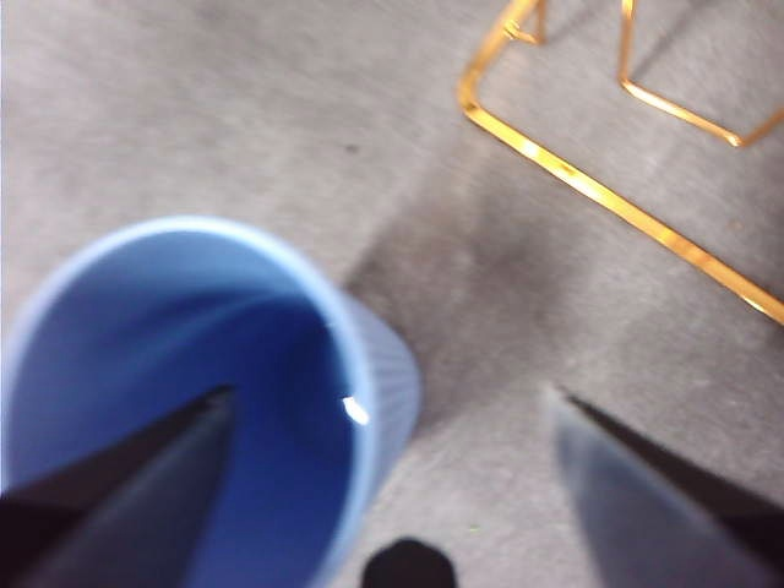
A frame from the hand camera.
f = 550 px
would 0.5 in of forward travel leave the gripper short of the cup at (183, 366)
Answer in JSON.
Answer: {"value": true}
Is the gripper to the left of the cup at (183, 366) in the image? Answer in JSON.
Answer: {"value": false}
